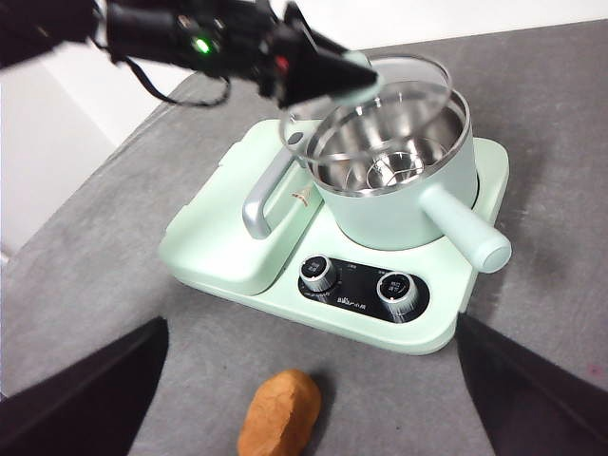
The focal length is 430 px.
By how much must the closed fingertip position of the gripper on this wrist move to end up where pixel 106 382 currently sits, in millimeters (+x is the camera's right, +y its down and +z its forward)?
(-45, 4, -31)

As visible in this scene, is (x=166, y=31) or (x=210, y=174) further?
(x=210, y=174)

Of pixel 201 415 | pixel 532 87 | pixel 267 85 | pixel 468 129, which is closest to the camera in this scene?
pixel 267 85

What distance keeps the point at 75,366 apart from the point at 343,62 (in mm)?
313

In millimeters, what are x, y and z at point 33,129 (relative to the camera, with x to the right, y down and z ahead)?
(-859, -300, 1329)

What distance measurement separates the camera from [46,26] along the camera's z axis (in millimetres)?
289

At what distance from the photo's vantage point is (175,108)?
989mm

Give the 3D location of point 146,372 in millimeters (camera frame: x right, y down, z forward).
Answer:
(-41, 37, 108)

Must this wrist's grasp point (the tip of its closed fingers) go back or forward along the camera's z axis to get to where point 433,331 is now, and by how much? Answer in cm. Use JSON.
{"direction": "forward", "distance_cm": 23.0}

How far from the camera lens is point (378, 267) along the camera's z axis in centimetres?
41.7

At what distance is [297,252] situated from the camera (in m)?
0.469

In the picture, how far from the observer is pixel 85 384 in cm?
8.5

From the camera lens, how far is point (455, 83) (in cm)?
64.9

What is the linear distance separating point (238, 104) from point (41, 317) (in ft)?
1.704

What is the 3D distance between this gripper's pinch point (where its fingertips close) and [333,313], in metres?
0.285

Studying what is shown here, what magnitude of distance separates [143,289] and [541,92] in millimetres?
603

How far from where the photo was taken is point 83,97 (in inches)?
54.12

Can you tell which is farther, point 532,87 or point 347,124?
point 532,87

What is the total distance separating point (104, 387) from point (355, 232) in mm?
346

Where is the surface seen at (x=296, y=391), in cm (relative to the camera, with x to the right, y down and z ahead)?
(-1.3, 14.5, 37.7)

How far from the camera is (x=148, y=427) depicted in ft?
1.515

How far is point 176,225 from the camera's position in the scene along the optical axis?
536 mm

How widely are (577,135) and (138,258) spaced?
0.618 m

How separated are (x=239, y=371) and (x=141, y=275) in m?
0.258

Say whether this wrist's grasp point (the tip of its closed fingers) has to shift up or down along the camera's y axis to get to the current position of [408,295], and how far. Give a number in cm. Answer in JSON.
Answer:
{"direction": "down", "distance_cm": 2.9}

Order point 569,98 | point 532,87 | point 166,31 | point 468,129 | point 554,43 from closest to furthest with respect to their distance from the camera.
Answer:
point 166,31
point 468,129
point 569,98
point 532,87
point 554,43
